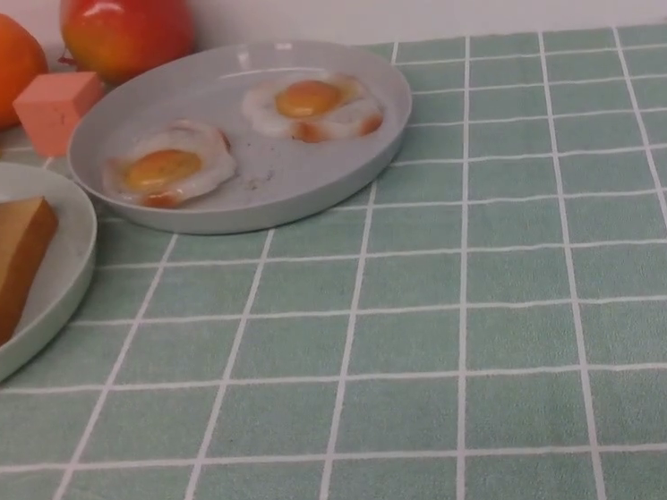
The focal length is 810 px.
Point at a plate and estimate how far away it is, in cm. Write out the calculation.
Pixel: (298, 177)
Endpoints: (68, 163), (410, 114)
Span in pixels = sqrt((410 - 68)^2 + (163 - 114)^2) = 345 px
Real span ≈ 18.1 cm
Depth = focal length * real span / span in pixels = 810 * 18.1 / 345 = 42.5 cm
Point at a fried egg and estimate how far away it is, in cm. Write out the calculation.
Pixel: (310, 105)
Endpoints: (241, 106), (381, 106)
Span in pixels = 381 - 241 = 140 px
Real span ≈ 8.4 cm
Depth = focal length * real span / span in pixels = 810 * 8.4 / 140 = 48.6 cm
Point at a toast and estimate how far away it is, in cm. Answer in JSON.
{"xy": [15, 231], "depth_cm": 38.3}
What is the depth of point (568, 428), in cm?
29.2
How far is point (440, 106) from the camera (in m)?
0.477
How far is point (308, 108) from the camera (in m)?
0.466
